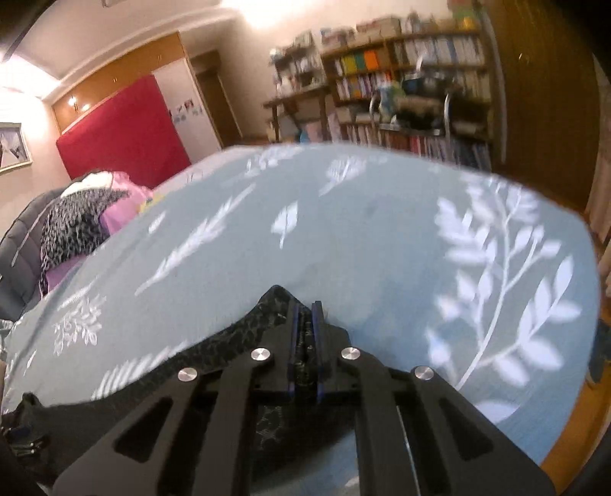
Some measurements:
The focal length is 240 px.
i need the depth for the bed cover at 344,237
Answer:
28.0 cm
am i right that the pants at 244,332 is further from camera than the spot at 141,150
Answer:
Nope
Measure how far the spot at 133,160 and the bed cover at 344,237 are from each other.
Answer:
351.3 cm
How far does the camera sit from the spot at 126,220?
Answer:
92.7 cm
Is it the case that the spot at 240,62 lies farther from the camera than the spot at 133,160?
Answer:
Yep
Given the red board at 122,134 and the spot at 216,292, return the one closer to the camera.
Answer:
The spot at 216,292
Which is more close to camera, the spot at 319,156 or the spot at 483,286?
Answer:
The spot at 483,286
